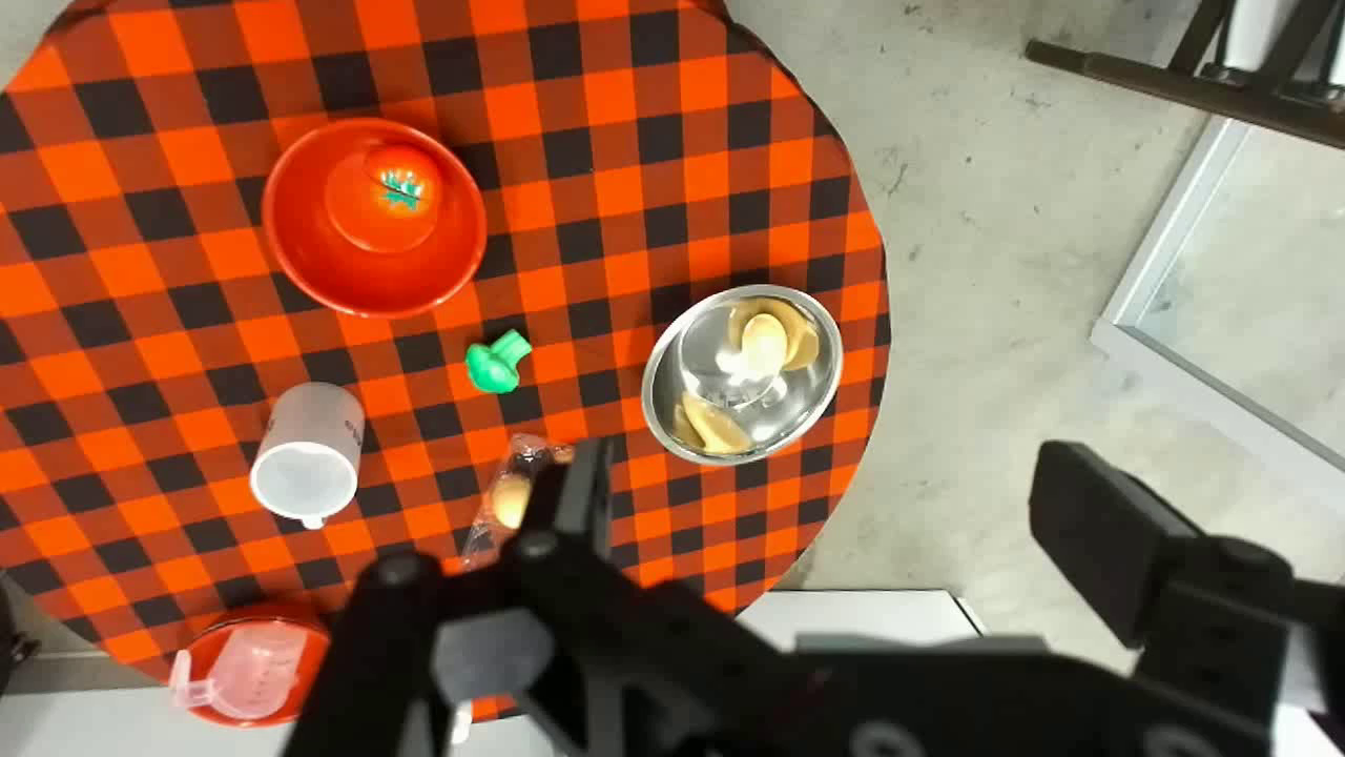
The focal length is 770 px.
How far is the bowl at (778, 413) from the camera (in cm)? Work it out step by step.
Physical span ~ 20.8 cm
Opposite edges: (646, 422), (837, 327)
Span in the image = sqrt((837 - 646)**2 + (422 - 327)**2) = 213 px
Depth = focal length * physical span / span in the image = 770 * 20.8 / 213 = 75.2 cm
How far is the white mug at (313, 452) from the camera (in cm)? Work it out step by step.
Physical span ~ 12.4 cm
Opposite edges: (290, 517), (337, 386)
Span in the image = sqrt((337 - 290)**2 + (517 - 386)**2) = 139 px
Depth = focal length * physical span / span in the image = 770 * 12.4 / 139 = 68.7 cm
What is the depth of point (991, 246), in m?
1.756
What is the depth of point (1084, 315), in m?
1.940
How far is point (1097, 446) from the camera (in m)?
2.221
